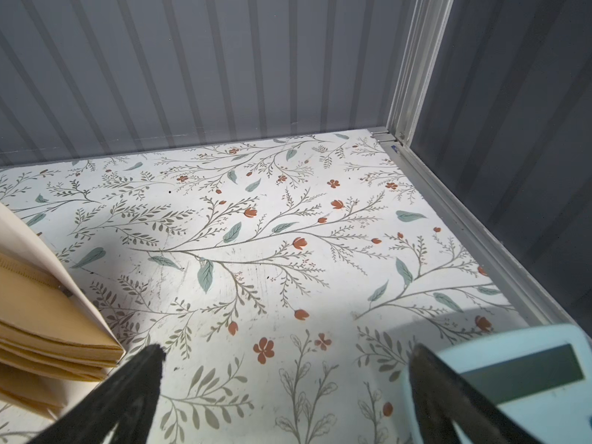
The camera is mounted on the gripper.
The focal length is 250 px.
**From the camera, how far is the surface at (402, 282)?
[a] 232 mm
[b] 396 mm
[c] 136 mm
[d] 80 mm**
a

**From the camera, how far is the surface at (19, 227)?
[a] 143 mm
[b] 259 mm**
a

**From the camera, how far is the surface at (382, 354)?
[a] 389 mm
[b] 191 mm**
b

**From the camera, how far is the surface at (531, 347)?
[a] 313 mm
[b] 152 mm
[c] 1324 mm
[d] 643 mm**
b

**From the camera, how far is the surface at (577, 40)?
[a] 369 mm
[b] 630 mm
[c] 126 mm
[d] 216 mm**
d

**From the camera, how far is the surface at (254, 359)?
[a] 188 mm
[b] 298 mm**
a

